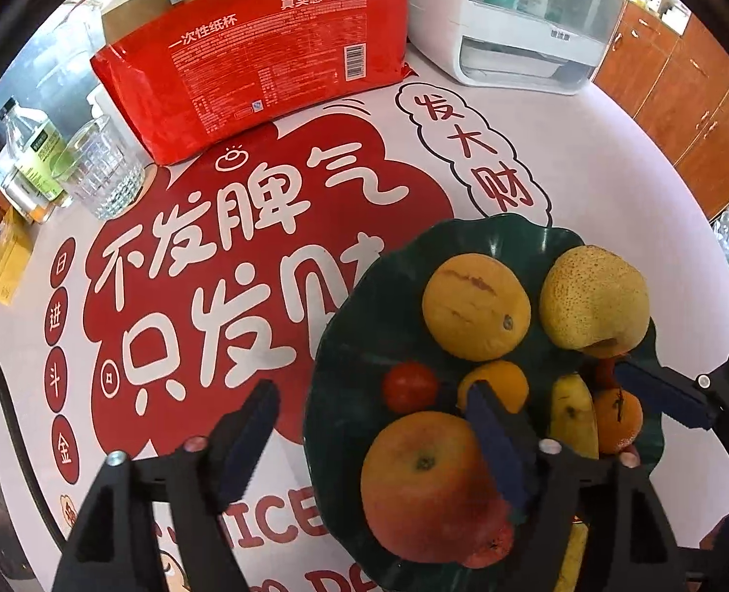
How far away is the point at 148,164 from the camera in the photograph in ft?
0.794

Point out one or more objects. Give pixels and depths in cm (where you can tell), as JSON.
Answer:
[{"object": "bottle", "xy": [33, 156]}, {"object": "apple", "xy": [430, 484], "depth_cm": 8.9}, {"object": "white appliance", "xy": [524, 28]}, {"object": "small red tomato", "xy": [411, 386], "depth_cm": 13.6}, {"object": "dark green leaf-shaped plate", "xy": [371, 318], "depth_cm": 15.4}, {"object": "glass", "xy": [104, 170]}]

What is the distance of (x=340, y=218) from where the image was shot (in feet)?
0.668

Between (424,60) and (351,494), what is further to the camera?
(424,60)

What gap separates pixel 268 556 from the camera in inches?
4.83

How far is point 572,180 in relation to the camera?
0.725 feet

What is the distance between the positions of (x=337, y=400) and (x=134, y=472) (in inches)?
3.86

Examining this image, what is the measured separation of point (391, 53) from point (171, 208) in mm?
255

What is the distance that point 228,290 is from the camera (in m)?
0.186

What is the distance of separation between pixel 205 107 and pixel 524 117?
316 mm

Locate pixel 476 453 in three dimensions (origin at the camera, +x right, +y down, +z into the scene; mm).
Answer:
(41, 57, 93)

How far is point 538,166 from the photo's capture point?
8.89 inches

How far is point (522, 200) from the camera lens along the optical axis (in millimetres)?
209

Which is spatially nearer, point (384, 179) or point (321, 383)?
point (321, 383)

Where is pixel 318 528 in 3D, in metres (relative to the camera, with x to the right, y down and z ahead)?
(-0.027, 0.131, 0.131)

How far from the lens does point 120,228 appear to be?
0.214 m

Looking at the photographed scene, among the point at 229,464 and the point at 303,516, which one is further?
the point at 303,516

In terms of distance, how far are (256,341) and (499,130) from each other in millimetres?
283
